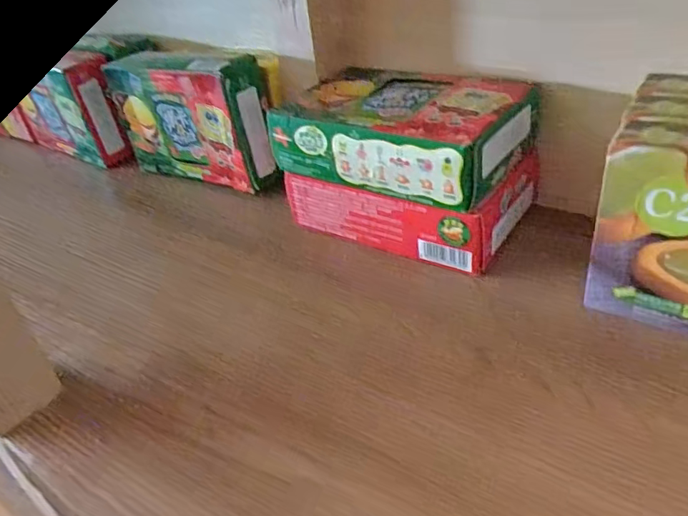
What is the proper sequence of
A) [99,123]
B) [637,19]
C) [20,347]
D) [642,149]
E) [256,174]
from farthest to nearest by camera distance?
[99,123]
[256,174]
[637,19]
[20,347]
[642,149]

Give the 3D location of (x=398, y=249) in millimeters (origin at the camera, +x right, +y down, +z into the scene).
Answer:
(33, -5, 334)

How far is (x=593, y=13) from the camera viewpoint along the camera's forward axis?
33.7 cm

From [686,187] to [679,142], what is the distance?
0.062ft

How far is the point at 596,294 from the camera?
0.903ft

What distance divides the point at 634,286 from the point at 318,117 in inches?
7.54

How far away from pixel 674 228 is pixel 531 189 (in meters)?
0.12

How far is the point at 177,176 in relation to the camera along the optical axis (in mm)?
455

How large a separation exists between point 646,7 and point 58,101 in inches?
18.45

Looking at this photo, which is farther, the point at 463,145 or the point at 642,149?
the point at 463,145

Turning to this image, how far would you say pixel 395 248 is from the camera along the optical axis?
0.34 meters

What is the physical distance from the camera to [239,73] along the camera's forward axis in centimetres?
37.5

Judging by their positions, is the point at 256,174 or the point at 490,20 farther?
the point at 256,174

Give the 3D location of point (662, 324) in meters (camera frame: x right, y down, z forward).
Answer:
(0.152, 0.032, 0.263)

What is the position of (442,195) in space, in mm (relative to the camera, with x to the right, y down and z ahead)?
(52, -33, 291)

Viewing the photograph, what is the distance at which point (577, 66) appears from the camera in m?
0.33

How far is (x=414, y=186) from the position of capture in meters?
0.30

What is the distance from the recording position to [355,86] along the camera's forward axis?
0.36 metres

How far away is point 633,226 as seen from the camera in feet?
0.80

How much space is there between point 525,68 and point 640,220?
0.13 meters

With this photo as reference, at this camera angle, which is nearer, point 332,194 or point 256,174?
point 332,194

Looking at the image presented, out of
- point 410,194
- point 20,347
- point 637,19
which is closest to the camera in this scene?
point 20,347
